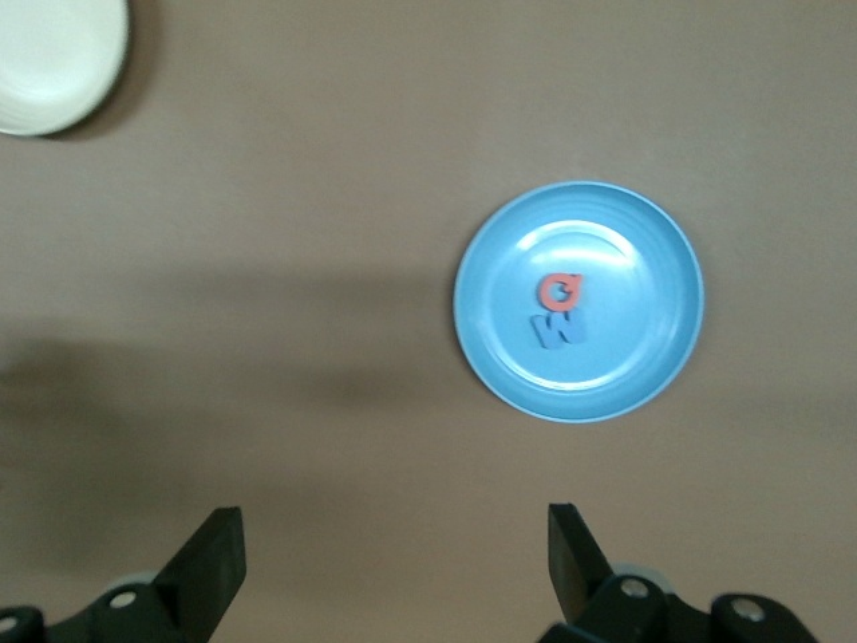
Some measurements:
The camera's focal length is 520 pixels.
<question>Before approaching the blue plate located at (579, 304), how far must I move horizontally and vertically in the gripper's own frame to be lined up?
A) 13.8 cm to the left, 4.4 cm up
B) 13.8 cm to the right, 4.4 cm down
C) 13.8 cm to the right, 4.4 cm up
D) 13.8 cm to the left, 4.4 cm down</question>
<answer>C</answer>
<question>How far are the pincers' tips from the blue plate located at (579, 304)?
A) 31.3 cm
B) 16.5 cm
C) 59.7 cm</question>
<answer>A</answer>
